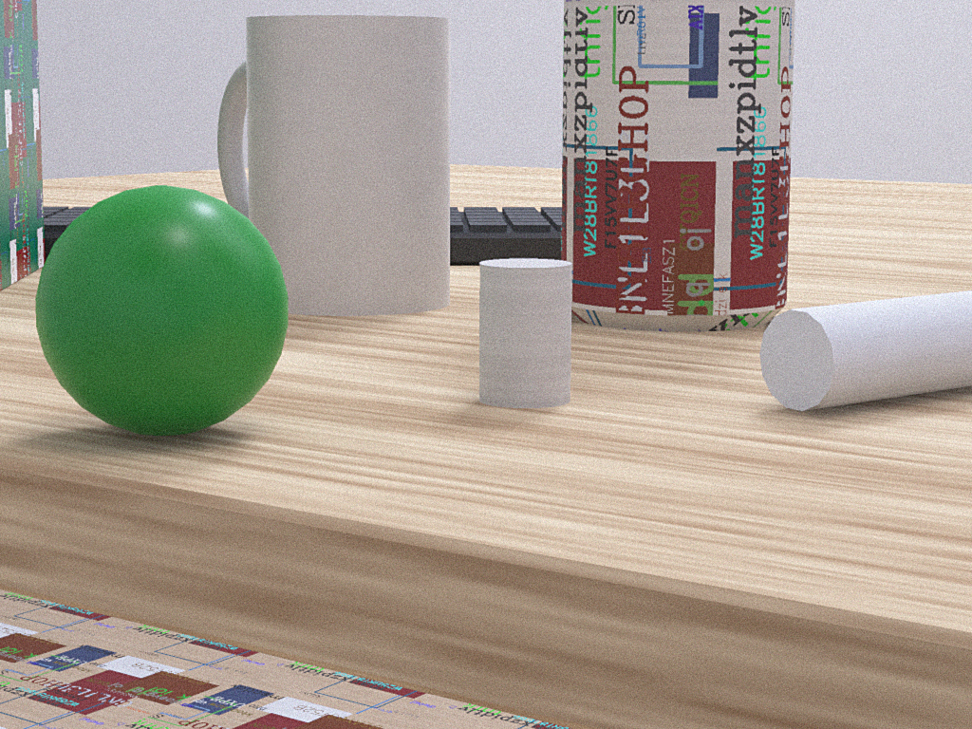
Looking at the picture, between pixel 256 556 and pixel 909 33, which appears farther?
pixel 909 33

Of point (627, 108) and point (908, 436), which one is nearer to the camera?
point (908, 436)

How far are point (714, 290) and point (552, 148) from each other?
316.6 centimetres

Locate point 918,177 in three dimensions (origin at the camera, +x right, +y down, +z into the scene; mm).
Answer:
(818, -355, 3560)

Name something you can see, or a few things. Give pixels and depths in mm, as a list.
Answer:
- ball (161, 310): 400 mm
- cylinder (525, 332): 464 mm

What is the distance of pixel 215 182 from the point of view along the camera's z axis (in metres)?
1.413

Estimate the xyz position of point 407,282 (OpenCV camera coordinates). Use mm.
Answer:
(-27, -28, 648)

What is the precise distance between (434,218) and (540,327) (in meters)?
0.197

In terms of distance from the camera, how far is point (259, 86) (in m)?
0.645

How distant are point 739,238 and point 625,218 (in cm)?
3.7

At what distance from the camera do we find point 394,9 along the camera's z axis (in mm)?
3782

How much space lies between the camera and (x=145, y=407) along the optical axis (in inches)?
16.13

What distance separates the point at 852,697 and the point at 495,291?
195mm

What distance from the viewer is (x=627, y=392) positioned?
19.32 inches

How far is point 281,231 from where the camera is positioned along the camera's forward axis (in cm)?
64.5

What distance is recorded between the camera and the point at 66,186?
1360 mm

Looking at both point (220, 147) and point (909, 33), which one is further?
point (909, 33)

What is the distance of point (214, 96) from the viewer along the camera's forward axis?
12.832 feet
